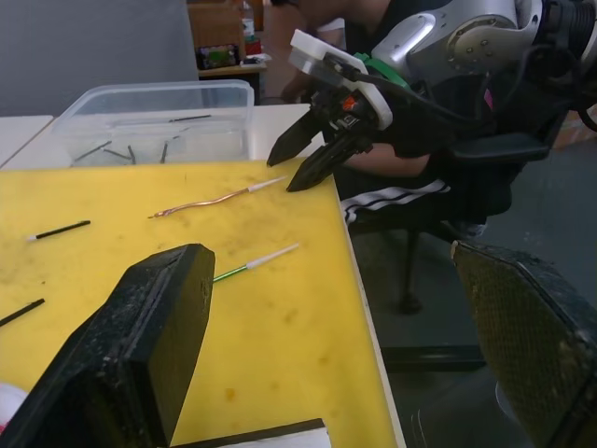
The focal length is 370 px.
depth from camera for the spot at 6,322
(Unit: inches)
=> 9.2
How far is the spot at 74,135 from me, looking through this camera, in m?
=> 0.392
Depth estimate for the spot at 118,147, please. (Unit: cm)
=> 42.3
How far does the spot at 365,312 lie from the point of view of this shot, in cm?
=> 24.6
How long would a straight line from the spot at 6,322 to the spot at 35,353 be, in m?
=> 0.038
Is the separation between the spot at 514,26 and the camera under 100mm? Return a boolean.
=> false
